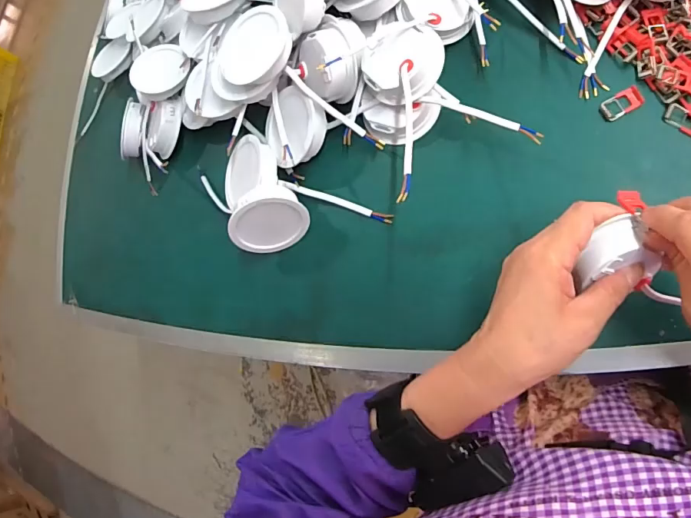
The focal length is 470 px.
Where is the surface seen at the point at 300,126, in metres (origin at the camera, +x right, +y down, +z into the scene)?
(-0.042, -0.112, 0.398)

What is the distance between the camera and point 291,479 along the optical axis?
0.953 ft

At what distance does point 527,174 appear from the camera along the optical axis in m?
0.351

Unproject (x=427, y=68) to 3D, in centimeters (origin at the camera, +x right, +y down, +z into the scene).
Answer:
(6.0, -15.0, 34.6)

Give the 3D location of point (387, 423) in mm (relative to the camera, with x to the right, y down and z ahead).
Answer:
(21, 100, 276)

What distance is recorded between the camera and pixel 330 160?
425 mm

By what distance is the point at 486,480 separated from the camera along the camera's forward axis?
0.890ft

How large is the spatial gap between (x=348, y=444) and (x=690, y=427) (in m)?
0.264

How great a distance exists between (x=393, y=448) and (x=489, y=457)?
0.060 m

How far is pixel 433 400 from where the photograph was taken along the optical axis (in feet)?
0.870

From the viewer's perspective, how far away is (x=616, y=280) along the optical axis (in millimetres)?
242

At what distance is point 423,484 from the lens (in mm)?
287

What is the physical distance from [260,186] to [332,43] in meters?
0.135

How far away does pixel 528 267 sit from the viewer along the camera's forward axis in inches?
9.43

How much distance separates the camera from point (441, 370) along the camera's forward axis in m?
0.269
